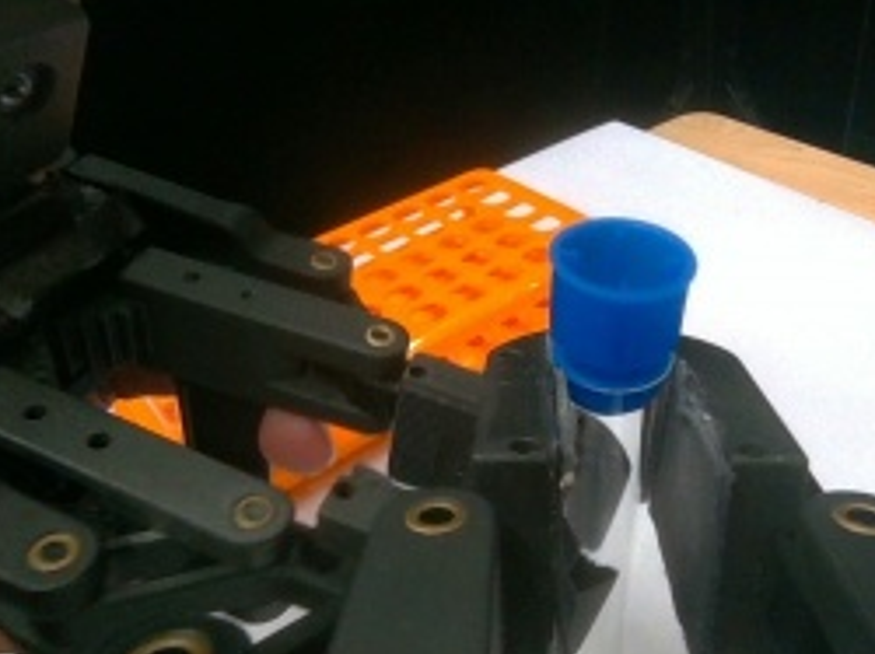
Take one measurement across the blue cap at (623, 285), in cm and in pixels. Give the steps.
True size ≈ 2.0 cm
Edges: (623, 218), (623, 410)
Apparent size = 410 - 218 = 192 px
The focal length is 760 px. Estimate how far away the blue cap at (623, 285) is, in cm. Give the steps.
Depth = focal length · true size / apparent size = 760 · 2.0 / 192 = 7.9 cm
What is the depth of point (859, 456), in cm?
32.2
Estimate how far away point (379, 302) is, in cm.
36.4
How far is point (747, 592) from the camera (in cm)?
7.7
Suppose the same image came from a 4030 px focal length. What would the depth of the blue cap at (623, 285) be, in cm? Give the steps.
Depth = focal length · true size / apparent size = 4030 · 2.0 / 192 = 42.0 cm
